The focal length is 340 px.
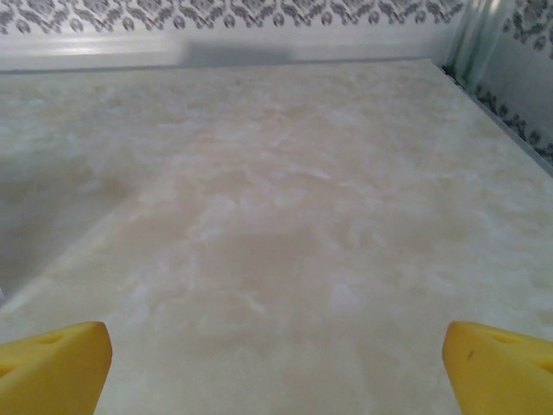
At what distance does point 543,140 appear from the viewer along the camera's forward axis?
358mm

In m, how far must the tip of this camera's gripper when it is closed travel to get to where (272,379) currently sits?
0.08

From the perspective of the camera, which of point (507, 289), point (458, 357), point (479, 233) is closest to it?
point (458, 357)

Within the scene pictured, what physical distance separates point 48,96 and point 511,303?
445 mm

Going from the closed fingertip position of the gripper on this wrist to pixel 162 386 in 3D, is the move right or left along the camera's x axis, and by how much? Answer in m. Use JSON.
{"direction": "left", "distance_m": 0.053}

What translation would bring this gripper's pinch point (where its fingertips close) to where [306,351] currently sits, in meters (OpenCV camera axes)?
(0.014, 0.034, 0.074)

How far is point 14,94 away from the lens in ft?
1.18

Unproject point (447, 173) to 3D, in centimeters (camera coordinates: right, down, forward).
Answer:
(13.5, -3.0, 26.9)

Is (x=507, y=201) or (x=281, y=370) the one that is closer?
(x=281, y=370)

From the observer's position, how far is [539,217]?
23.4cm

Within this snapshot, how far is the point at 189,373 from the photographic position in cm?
15.9

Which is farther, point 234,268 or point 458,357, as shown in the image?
point 234,268

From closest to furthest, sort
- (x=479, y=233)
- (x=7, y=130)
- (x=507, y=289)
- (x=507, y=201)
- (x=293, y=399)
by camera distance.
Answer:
(x=293, y=399) < (x=507, y=289) < (x=479, y=233) < (x=507, y=201) < (x=7, y=130)

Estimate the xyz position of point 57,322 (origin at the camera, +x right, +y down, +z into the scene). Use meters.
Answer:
(-0.115, 0.059, 0.177)

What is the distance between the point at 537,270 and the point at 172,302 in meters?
0.22

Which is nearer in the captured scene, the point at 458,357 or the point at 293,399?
the point at 458,357

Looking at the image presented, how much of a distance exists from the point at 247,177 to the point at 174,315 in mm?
120

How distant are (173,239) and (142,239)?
0.067 ft

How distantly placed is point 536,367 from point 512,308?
14.3 centimetres

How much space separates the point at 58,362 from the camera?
0.07 m

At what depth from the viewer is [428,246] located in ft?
0.70

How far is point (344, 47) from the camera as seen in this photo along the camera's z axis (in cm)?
43.6

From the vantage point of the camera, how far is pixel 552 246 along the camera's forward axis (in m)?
0.21

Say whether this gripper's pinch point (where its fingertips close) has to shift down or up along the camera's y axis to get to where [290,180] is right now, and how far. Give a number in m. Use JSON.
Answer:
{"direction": "up", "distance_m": 0.059}

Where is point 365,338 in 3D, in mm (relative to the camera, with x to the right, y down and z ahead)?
(45, 65, 172)

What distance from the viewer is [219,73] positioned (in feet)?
1.31

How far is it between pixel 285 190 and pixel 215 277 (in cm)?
8.7
